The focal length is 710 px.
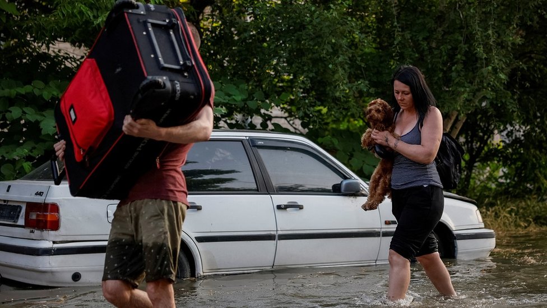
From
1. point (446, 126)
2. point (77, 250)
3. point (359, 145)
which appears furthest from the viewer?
point (446, 126)

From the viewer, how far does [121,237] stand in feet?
12.0

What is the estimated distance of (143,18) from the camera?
134 inches

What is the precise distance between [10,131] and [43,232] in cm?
251

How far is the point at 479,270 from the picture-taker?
7.01m

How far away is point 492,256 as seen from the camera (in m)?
8.33

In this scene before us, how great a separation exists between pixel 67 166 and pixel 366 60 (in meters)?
6.88

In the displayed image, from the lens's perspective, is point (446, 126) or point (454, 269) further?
point (446, 126)

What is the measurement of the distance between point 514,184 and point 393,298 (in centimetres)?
902

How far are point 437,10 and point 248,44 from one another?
2.74m

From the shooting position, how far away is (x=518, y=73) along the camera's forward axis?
10648 millimetres

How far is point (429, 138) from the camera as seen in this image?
15.4 ft

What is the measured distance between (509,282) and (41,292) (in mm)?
3994

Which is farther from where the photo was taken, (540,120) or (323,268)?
(540,120)

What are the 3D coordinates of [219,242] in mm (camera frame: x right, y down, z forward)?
(-454, 746, 6035)

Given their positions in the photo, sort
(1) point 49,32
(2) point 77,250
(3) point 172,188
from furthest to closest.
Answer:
(1) point 49,32, (2) point 77,250, (3) point 172,188

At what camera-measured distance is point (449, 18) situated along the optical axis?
9602 millimetres

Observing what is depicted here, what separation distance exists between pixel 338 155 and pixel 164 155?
5.74 metres

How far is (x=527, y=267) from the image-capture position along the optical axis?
24.0 ft

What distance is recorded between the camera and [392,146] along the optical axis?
4.82m

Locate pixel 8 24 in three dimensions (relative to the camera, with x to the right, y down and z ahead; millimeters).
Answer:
(-2990, -1459, 8023)

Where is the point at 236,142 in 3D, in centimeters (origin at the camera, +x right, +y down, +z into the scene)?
(-33, -10, 644)

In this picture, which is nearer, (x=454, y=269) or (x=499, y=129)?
(x=454, y=269)
